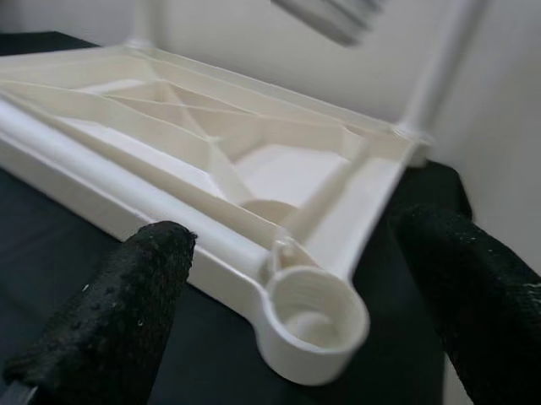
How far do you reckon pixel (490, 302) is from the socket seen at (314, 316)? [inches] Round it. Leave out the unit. 5
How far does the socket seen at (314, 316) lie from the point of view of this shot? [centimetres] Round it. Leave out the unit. 20
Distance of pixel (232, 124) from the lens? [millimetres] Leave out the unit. 415
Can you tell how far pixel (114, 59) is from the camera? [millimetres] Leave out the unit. 527
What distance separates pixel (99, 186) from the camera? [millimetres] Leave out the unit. 258
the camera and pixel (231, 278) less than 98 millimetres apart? no
